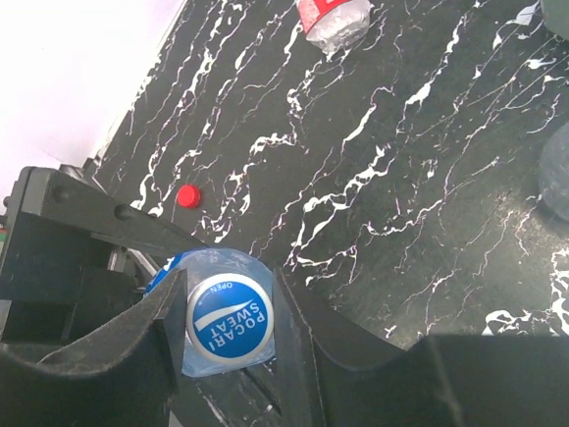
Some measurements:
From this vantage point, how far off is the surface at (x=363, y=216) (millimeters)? Roughly 471 mm from the viewpoint.
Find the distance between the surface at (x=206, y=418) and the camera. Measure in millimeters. Approximately 526 mm.
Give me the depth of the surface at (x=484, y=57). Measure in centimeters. About 43.8 cm.
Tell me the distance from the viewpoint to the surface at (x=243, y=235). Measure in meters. Approximately 0.536 m.
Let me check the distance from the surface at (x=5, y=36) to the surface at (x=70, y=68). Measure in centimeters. My estimate is 10.1 cm.
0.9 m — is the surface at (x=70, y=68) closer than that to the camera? yes
